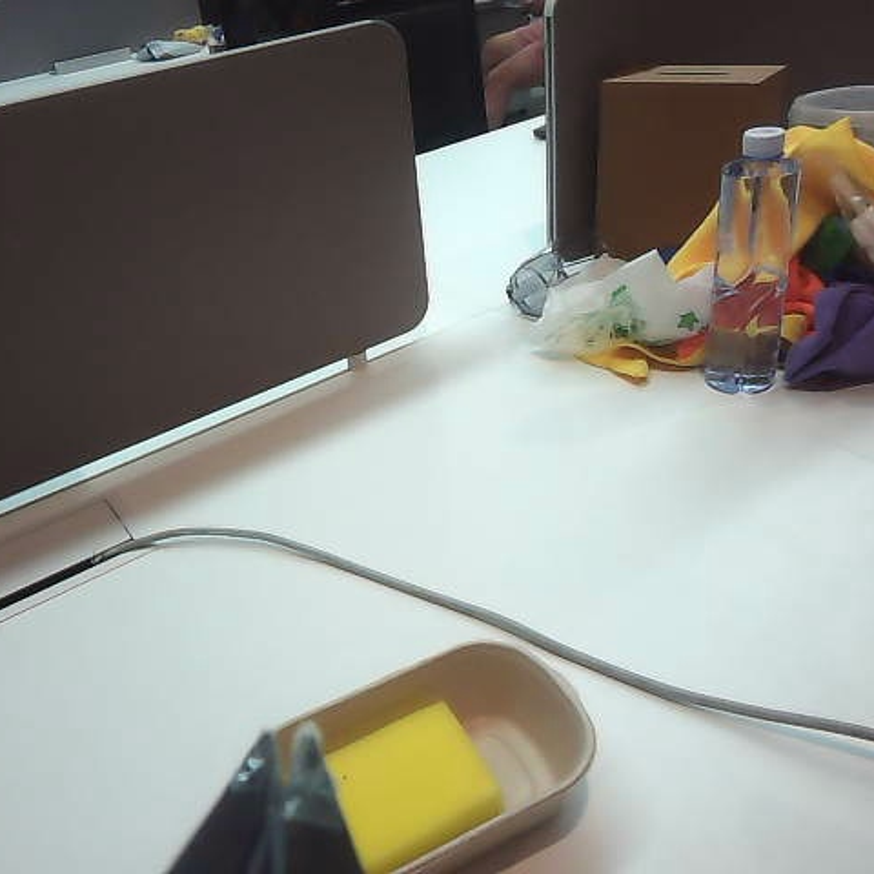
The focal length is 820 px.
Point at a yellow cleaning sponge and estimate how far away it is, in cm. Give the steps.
Pixel: (410, 785)
Endpoints: (348, 820), (478, 751)
Size in the image = √((478 - 348)² + (820 - 751)²) = 147 px
Actual size ≈ 8.1 cm
Distance = focal length · actual size / size in the image = 820 · 8.1 / 147 = 45.2 cm
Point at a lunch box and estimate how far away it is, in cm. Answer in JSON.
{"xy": [559, 720], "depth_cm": 47.8}
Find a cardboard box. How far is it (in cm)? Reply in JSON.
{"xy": [683, 148], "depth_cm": 92.2}
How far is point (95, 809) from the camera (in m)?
0.50
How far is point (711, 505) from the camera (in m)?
0.68
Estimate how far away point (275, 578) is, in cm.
66.3
